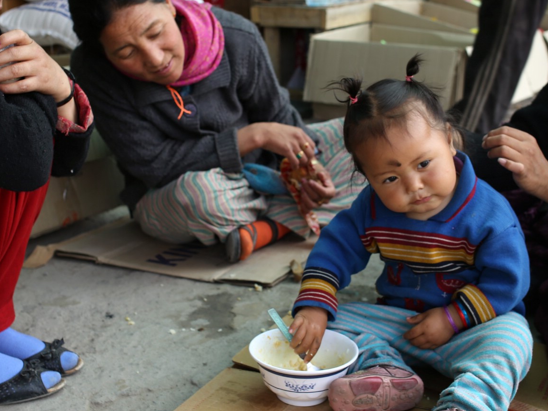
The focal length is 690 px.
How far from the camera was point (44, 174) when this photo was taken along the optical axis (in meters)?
1.51

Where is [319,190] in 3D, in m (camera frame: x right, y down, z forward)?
(0.15, -0.05, 2.29)

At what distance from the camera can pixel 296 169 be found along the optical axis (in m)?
2.34

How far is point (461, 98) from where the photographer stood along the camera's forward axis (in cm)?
329

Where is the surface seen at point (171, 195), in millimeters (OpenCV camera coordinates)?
(-337, -32, 2280)

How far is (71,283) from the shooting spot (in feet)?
7.40

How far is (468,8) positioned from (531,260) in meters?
3.07

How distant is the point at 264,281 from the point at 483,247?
843 mm

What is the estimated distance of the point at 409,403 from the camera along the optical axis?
4.88 feet

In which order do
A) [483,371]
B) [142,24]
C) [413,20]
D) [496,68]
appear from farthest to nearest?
1. [413,20]
2. [496,68]
3. [142,24]
4. [483,371]

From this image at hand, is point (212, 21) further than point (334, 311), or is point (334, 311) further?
point (212, 21)

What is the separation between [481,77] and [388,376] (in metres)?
1.90

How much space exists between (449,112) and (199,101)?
102cm

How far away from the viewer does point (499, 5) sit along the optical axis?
2909mm

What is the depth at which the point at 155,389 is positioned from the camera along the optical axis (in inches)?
66.3

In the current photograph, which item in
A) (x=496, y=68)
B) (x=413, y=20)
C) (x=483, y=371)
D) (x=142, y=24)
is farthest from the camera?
(x=413, y=20)

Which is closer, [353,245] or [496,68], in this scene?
[353,245]

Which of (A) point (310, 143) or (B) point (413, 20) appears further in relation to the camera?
(B) point (413, 20)

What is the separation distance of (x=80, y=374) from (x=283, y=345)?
0.52 metres

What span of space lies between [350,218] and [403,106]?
35cm

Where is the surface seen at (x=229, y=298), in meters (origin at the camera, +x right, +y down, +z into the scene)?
(-0.13, 0.28, 2.13)

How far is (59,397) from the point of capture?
165cm

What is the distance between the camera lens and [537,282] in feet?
5.99
